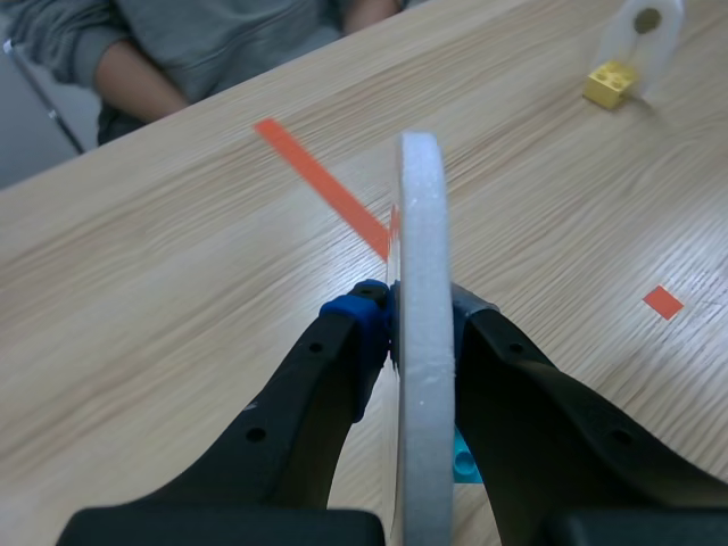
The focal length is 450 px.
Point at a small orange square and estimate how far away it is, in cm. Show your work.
Position in the image: (661, 300)
Edge pixels: (652, 293), (676, 313)
Span in the image = √((676 - 652)² + (313 - 293)²) = 31 px
Physical span ≈ 2.0 cm
Depth = focal length · physical span / span in the image = 450 · 2.0 / 31 = 29.0 cm
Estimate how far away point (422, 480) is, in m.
0.075
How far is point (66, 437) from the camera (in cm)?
26.3
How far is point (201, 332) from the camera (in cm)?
29.6
